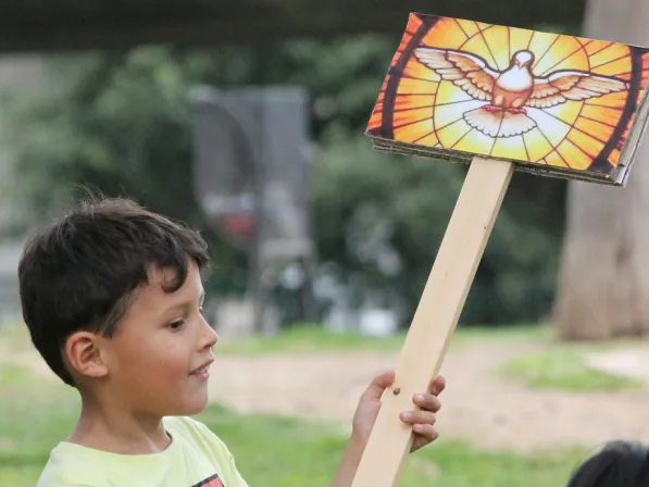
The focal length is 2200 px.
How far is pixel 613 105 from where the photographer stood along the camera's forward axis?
3386mm

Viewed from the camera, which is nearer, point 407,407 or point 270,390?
point 407,407

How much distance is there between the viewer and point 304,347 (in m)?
17.6

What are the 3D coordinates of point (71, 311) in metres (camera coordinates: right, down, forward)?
(-0.37, 0.10, 3.20)

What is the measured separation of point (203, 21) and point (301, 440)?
12.6ft

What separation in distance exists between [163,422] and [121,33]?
1038 cm

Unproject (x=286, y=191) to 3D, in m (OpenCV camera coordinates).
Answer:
(-0.44, -0.60, 25.67)

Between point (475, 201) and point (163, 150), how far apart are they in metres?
28.5

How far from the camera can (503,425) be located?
11092mm

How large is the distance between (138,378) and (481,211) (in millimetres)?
575

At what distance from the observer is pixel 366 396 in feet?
11.5

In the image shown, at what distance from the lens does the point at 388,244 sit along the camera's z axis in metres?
31.7

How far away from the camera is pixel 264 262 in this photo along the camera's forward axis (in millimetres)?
25407

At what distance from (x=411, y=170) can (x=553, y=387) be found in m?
16.3

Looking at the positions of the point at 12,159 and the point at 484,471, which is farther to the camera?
the point at 12,159

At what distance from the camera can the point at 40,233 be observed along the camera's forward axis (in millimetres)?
3312

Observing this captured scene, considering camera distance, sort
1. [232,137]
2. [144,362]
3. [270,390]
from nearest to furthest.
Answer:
[144,362]
[270,390]
[232,137]

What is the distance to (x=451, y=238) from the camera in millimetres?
3320

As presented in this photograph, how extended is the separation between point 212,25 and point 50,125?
57.0 feet

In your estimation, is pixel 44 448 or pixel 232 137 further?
pixel 232 137

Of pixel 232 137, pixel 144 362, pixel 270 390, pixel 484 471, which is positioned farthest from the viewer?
pixel 232 137

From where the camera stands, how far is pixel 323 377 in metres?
14.4

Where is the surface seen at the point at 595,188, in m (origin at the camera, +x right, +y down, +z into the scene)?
(2.02, -0.41, 16.44)
